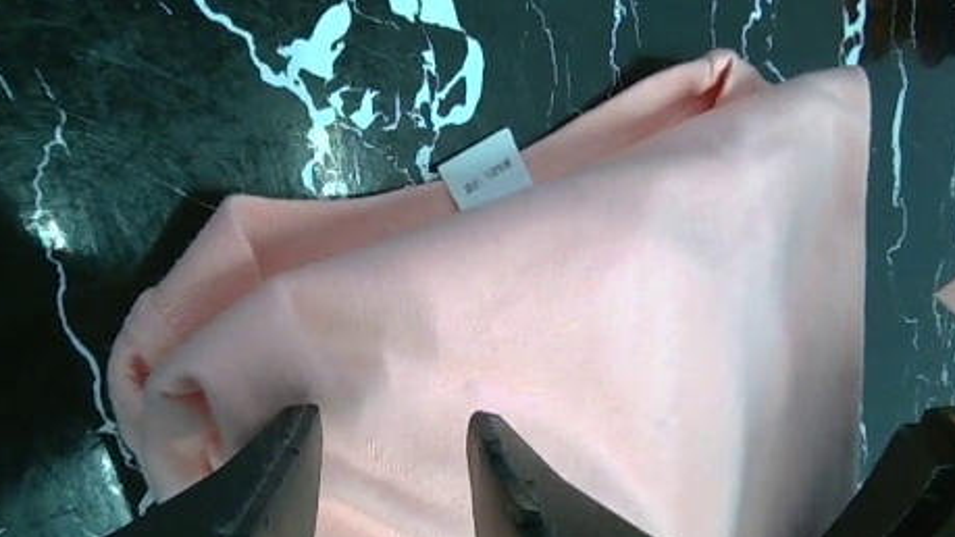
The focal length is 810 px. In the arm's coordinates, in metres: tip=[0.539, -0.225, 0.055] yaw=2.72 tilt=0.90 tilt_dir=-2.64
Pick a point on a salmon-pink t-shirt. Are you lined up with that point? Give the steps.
Salmon-pink t-shirt: pixel (650, 359)
Going straight down, the gripper lands at: (354, 410)
Gap right in the image ≈ 0.085 m
Gap up in the image ≈ 0.000 m
Image right, in the arm's axes = (cos(yaw), sin(yaw)) = (cos(2.72), sin(2.72)) = (-0.912, 0.409)
Image up, in the arm's axes = (-sin(yaw), cos(yaw)) = (-0.409, -0.912)
Move = gap right × image right + gap up × image up = 0.085 × (-0.912, 0.409) + 0.000 × (-0.409, -0.912) = (-0.078, 0.035) m
Goal = tip + move = (0.539, -0.225) + (-0.078, 0.035) = (0.461, -0.190) m
Length of the move = √((-0.078)² + 0.035²) = 0.085 m
Lined up (within 0.02 m)? 0.085 ≥ 0.02, so no
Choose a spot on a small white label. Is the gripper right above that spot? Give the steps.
Small white label: pixel (483, 171)
Going straight down, the gripper lands at: (354, 410)
Gap right in the image ≈ 0.050 m
Gap up in the image ≈ 0.045 m
Image right, in the arm's axes = (cos(yaw), sin(yaw)) = (cos(2.72), sin(2.72)) = (-0.912, 0.409)
Image up, in the arm's axes = (-sin(yaw), cos(yaw)) = (-0.409, -0.912)
Move = gap right × image right + gap up × image up = 0.050 × (-0.912, 0.409) + 0.045 × (-0.409, -0.912) = (-0.064, -0.021) m
Goal = tip + move = (0.539, -0.225) + (-0.064, -0.021) = (0.475, -0.246) m
Length of the move = √((-0.064)² + (-0.021)²) = 0.067 m
Lined up (within 0.02 m)? 0.067 ≥ 0.02, so no
